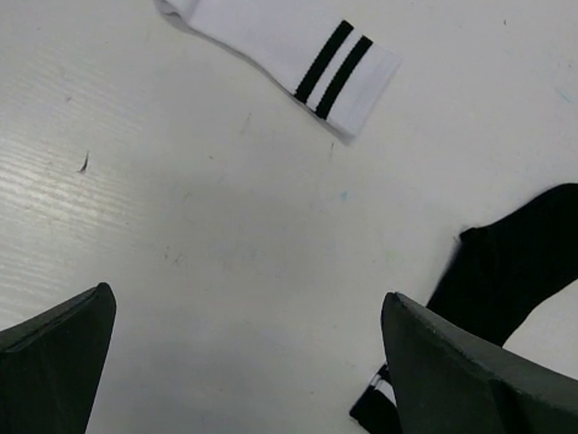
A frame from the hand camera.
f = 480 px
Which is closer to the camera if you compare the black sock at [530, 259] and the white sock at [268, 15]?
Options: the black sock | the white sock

the white sock

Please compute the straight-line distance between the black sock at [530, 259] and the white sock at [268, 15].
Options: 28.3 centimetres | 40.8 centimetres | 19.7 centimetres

28.3 centimetres

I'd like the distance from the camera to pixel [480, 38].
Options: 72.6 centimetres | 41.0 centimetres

41.0 centimetres

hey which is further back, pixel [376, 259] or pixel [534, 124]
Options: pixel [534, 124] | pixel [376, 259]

pixel [534, 124]

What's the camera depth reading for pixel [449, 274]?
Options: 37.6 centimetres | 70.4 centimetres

37.6 centimetres

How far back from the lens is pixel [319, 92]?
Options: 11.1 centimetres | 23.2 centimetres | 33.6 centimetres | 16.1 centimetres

33.6 centimetres

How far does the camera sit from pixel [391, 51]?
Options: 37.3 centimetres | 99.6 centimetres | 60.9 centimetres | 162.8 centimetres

37.3 centimetres

